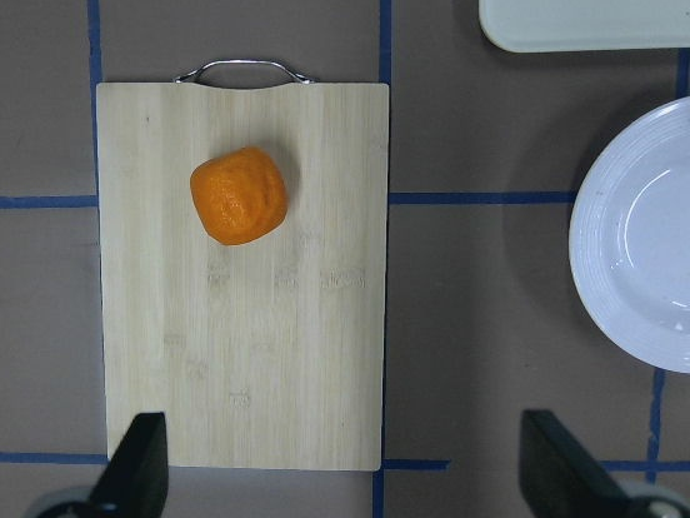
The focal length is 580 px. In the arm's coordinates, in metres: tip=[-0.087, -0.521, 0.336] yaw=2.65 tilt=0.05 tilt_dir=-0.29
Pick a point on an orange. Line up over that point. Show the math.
Orange: pixel (238, 192)
Going straight down, the gripper lands at: (326, 243)
Offset right in the picture ~ -0.065 m
Offset up in the picture ~ 0.047 m
Picture right, in the arm's axes = (cos(yaw), sin(yaw)) = (cos(2.65), sin(2.65)) = (-0.882, 0.472)
Picture up, in the arm's axes = (-sin(yaw), cos(yaw)) = (-0.472, -0.882)
Move = offset right * picture right + offset up * picture up = -0.065 * (-0.882, 0.472) + 0.047 * (-0.472, -0.882) = (0.035, -0.072) m
Target = tip + move = (-0.087, -0.521) + (0.035, -0.072) = (-0.052, -0.593) m
Length of the move = sqrt(0.035**2 + (-0.072)**2) = 0.080 m
Lined up before the move (within 0.02 m)? 0.080 >= 0.02, so no
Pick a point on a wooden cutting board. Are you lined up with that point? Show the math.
Wooden cutting board: pixel (253, 342)
Going straight down, the gripper lands at: (326, 243)
Offset right in the picture ~ -0.063 m
Offset up in the picture ~ -0.086 m
Picture right, in the arm's axes = (cos(yaw), sin(yaw)) = (cos(2.65), sin(2.65)) = (-0.882, 0.472)
Picture up, in the arm's axes = (-sin(yaw), cos(yaw)) = (-0.472, -0.882)
Move = offset right * picture right + offset up * picture up = -0.063 * (-0.882, 0.472) + (-0.086) * (-0.472, -0.882) = (0.096, 0.046) m
Target = tip + move = (-0.087, -0.521) + (0.096, 0.046) = (0.009, -0.475) m
Length of the move = sqrt(0.096**2 + 0.046**2) = 0.106 m
Lined up (within 0.02 m)? 0.106 >= 0.02, so no
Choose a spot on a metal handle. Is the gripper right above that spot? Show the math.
Metal handle: pixel (191, 76)
Going straight down, the gripper lands at: (326, 243)
Offset right in the picture ~ -0.110 m
Offset up in the picture ~ 0.138 m
Picture right, in the arm's axes = (cos(yaw), sin(yaw)) = (cos(2.65), sin(2.65)) = (-0.882, 0.472)
Picture up, in the arm's axes = (-sin(yaw), cos(yaw)) = (-0.472, -0.882)
Move = offset right * picture right + offset up * picture up = -0.110 * (-0.882, 0.472) + 0.138 * (-0.472, -0.882) = (0.032, -0.174) m
Target = tip + move = (-0.087, -0.521) + (0.032, -0.174) = (-0.055, -0.695) m
Length of the move = sqrt(0.032**2 + (-0.174)**2) = 0.177 m
Lined up (within 0.02 m)? 0.177 >= 0.02, so no
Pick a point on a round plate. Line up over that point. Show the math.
Round plate: pixel (630, 220)
Going straight down, the gripper lands at: (326, 243)
Offset right in the picture ~ 0.244 m
Offset up in the picture ~ 0.018 m
Picture right, in the arm's axes = (cos(yaw), sin(yaw)) = (cos(2.65), sin(2.65)) = (-0.882, 0.472)
Picture up, in the arm's axes = (-sin(yaw), cos(yaw)) = (-0.472, -0.882)
Move = offset right * picture right + offset up * picture up = 0.244 * (-0.882, 0.472) + 0.018 * (-0.472, -0.882) = (-0.224, 0.099) m
Target = tip + move = (-0.087, -0.521) + (-0.224, 0.099) = (-0.311, -0.422) m
Length of the move = sqrt((-0.224)**2 + 0.099**2) = 0.245 m
Lined up before the move (within 0.02 m)? 0.245 >= 0.02, so no
